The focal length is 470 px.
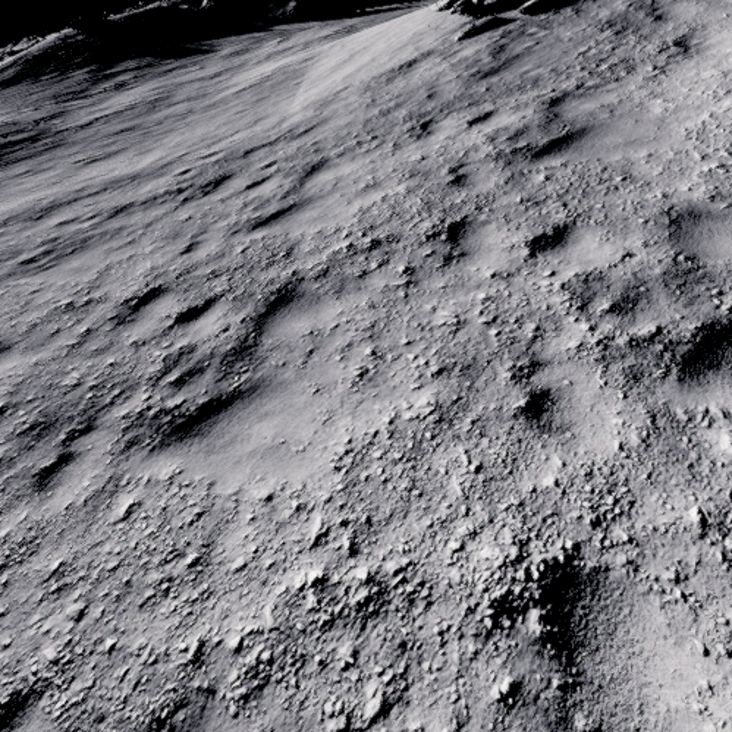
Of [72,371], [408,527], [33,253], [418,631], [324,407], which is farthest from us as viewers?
[33,253]

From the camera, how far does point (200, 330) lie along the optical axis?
5286mm

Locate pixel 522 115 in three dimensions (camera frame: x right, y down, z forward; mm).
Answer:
(2491, -4032, 7530)

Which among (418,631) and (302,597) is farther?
(302,597)

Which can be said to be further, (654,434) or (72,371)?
(72,371)

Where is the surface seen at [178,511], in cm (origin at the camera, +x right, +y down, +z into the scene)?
(-141, 107, 346)

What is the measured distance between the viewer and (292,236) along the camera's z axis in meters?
6.48

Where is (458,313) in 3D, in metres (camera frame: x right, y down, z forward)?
(0.86, -0.51, 4.46)

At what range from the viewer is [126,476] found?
12.6ft

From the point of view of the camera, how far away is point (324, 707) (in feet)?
7.75

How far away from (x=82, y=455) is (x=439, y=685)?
3.51 metres

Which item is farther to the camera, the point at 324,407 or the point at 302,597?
the point at 324,407

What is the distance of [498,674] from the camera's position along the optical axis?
7.64 feet

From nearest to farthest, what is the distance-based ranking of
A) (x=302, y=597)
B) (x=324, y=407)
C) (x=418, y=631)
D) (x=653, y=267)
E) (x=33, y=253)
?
(x=418, y=631), (x=302, y=597), (x=324, y=407), (x=653, y=267), (x=33, y=253)

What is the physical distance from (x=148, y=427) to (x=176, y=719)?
2.43m

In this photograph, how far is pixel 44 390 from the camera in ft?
16.4

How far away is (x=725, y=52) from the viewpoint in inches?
274

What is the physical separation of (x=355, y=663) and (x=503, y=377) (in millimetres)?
2230

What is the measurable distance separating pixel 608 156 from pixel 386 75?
24.7 ft

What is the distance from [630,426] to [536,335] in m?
1.11

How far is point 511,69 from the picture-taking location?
30.0ft

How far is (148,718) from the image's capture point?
2479 millimetres

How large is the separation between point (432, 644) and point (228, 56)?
2766cm
